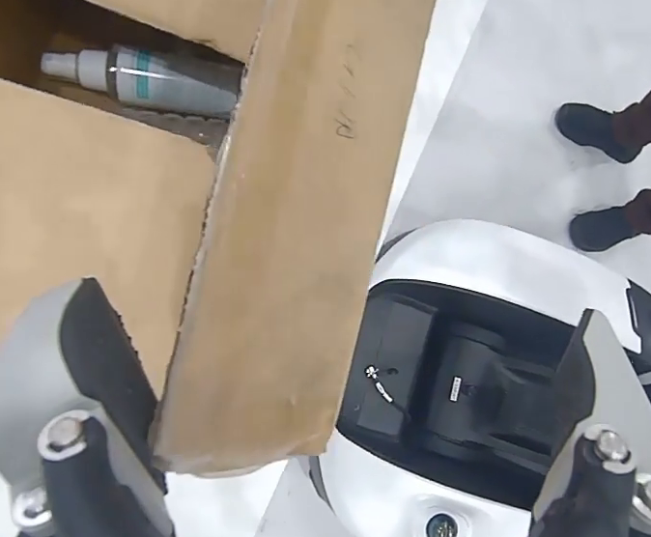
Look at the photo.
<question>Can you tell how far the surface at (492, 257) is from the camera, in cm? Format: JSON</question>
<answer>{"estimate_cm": 77.2}</answer>
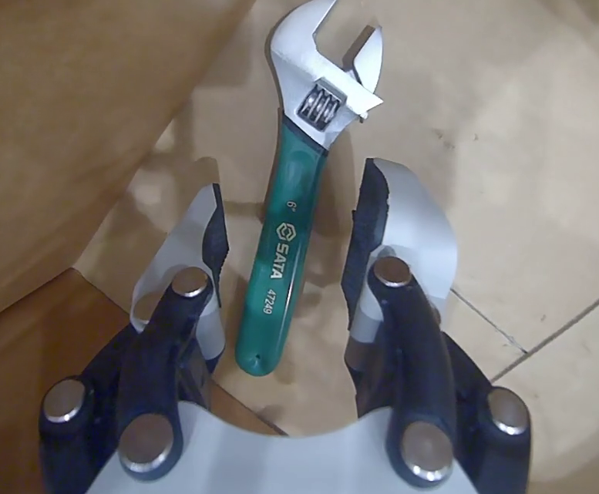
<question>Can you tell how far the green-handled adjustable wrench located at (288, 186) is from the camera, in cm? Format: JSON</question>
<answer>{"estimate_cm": 13.5}</answer>
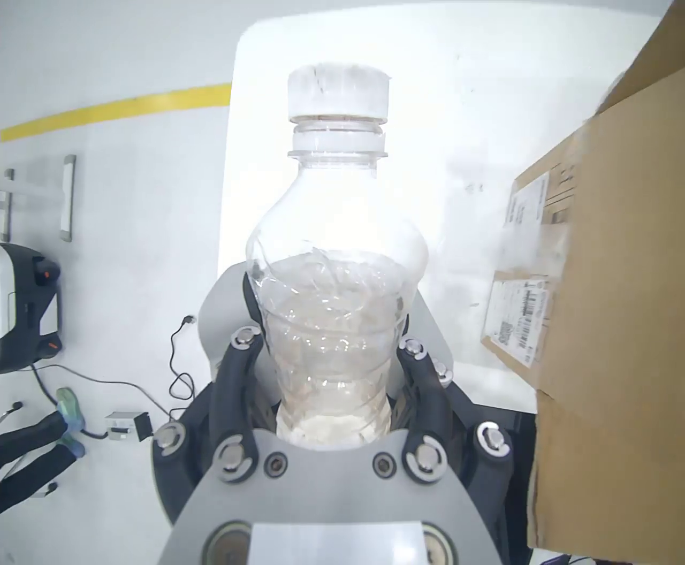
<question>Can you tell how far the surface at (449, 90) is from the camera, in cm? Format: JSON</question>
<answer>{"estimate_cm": 35.4}</answer>
